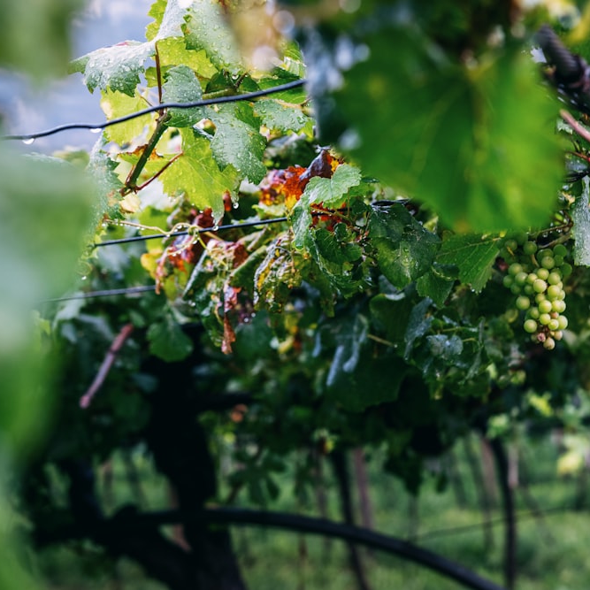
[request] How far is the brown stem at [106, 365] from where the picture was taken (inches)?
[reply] It's about 48.1 inches away.
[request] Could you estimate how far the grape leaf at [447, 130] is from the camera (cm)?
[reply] Approximately 44.4 centimeters.
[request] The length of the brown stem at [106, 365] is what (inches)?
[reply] Somewhere around 4.9 inches.
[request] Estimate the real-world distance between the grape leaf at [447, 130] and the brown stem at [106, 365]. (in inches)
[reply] approx 34.8 inches
